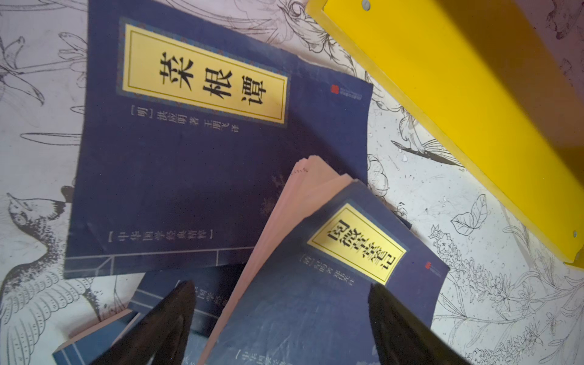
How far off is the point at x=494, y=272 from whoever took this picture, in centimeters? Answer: 25.7cm
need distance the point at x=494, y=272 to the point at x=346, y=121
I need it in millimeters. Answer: 282mm
